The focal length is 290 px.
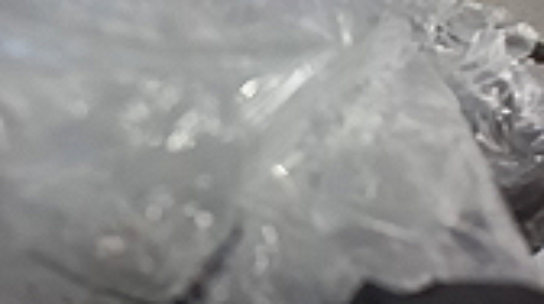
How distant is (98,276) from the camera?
0.130 m

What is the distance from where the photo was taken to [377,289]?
0.276ft

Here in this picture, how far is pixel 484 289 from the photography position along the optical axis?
73 mm

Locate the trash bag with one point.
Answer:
(244, 147)
